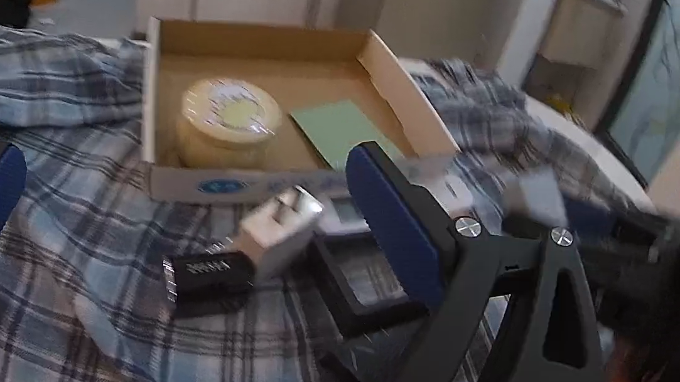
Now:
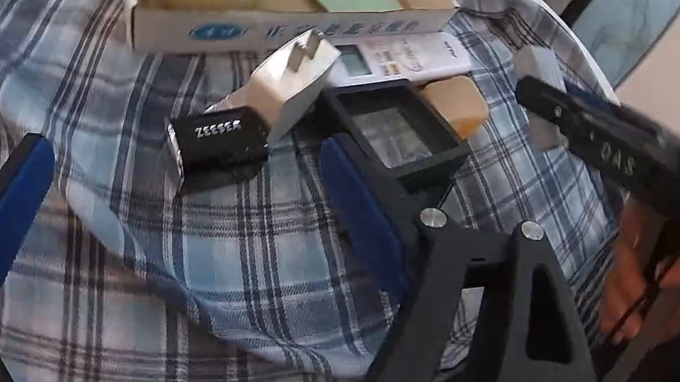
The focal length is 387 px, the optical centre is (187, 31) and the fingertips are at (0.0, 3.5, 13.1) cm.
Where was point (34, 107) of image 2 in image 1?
[58, 234]
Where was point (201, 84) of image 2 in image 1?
[205, 230]
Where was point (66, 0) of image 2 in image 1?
[95, 148]
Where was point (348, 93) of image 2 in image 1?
[337, 240]
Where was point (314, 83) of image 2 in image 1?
[299, 233]
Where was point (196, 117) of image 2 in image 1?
[193, 256]
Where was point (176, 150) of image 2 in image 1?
[170, 281]
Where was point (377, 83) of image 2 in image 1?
[367, 229]
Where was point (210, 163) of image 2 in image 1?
[203, 294]
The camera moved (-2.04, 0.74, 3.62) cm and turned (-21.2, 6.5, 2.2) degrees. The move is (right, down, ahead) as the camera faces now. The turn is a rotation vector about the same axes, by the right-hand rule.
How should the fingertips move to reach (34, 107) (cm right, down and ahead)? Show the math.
In image 1: (58, 234)
Lens distortion: too large to triangulate
Depth by eye ≈ 16.9 cm
Right of the camera ≈ -7.2 cm
Down from the camera ≈ 3.6 cm
From the fingertips = (right, down, depth) − fingertips = (-7.2, 3.6, 16.9) − (0.0, 3.5, 13.1) = (-7.2, 0.1, 3.8) cm
Between the fingers? no
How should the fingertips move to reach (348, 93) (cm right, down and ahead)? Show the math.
In image 1: (337, 240)
Lens distortion: too large to triangulate
Depth by eye ≈ 20.1 cm
Right of the camera ≈ 8.9 cm
Down from the camera ≈ 3.5 cm
From the fingertips = (right, down, depth) − fingertips = (8.9, 3.5, 20.1) − (0.0, 3.5, 13.1) = (8.9, 0.0, 7.0) cm
Between the fingers? no
